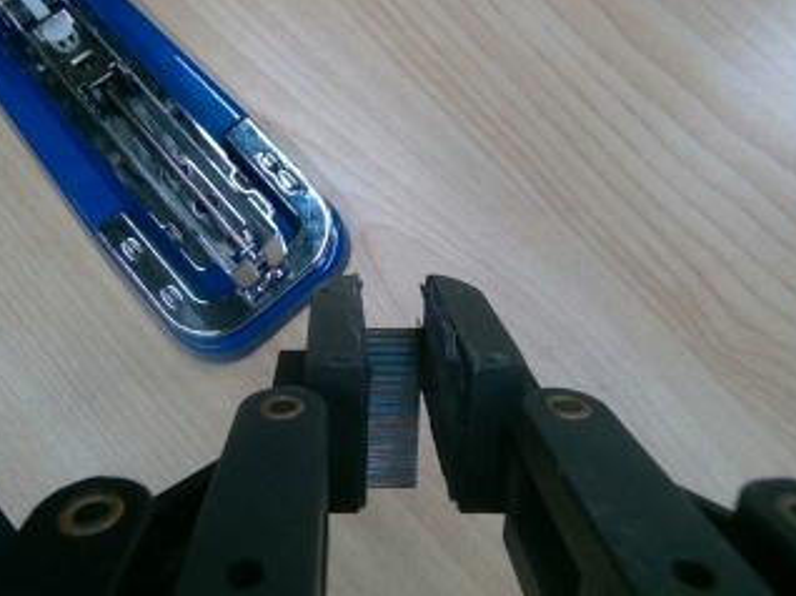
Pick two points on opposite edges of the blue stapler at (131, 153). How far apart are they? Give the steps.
Actual size ≈ 5.3 cm
Edges: (73, 207), (210, 83)
Apparent size = √((210 − 73)² + (207 − 83)²) = 185 px
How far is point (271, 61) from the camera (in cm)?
17.6
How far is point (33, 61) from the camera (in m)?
0.147
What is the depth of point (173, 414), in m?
0.151
